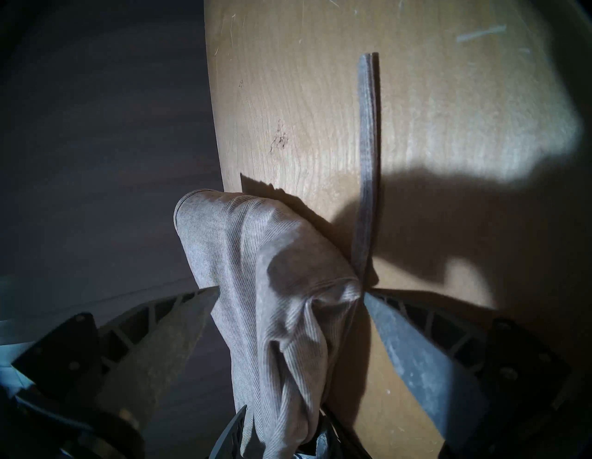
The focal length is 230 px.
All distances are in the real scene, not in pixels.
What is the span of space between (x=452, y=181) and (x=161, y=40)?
0.97m

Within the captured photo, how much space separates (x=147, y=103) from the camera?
69.7 cm

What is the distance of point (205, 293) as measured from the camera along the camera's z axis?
0.323 feet

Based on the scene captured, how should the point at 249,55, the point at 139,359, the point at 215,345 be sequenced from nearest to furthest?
the point at 139,359 → the point at 249,55 → the point at 215,345

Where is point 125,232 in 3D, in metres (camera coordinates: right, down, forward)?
(-0.676, 0.019, 0.846)

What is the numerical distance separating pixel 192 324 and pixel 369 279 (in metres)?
0.09

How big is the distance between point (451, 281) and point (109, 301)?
125.3 centimetres

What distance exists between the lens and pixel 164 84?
69.7 centimetres

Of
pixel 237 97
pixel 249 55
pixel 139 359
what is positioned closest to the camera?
pixel 139 359

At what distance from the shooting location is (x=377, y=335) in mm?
121

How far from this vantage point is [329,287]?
0.10m

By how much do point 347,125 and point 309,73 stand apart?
0.04 meters

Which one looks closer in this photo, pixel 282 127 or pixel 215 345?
pixel 282 127

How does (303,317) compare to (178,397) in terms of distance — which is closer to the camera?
(303,317)

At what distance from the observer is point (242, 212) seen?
181 millimetres

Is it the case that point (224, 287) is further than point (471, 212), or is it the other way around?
point (224, 287)

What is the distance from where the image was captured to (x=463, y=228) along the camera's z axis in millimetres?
69

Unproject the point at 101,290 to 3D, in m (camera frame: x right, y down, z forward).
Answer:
(-0.846, 0.277, 0.873)

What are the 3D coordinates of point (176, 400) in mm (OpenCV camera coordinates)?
(-781, 1162, 1314)

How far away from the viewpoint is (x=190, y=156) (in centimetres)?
84.6

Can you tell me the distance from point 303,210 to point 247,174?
13.6cm

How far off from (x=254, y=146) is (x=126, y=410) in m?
0.22

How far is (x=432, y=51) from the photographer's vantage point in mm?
61
